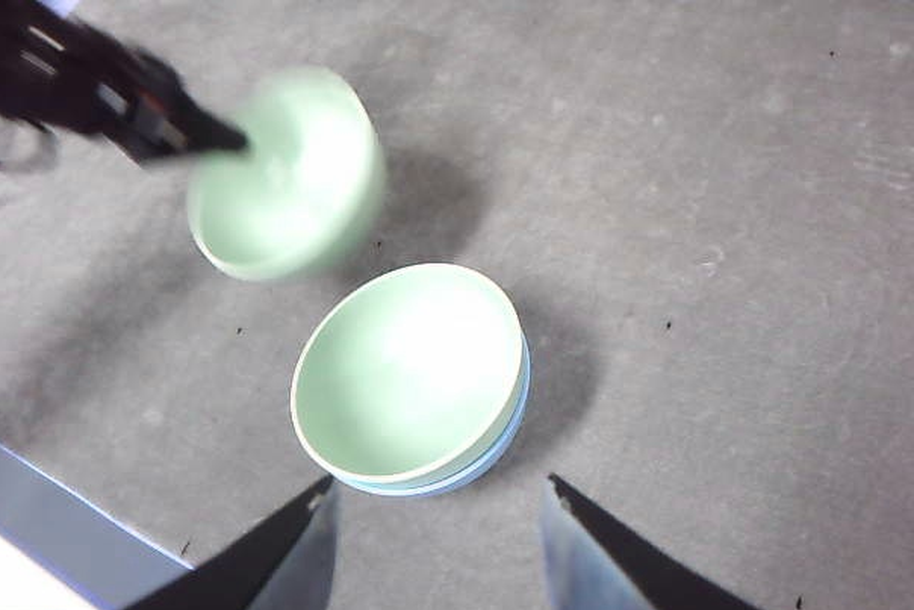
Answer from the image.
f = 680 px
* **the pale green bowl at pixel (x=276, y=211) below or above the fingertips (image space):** above
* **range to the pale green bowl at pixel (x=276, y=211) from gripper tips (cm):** 39.7
